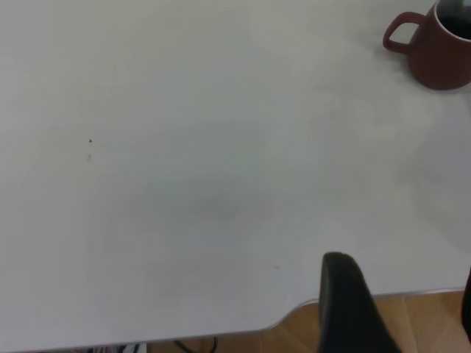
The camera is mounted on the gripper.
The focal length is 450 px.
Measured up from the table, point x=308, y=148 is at 0.000 m.
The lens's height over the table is 0.473 m.
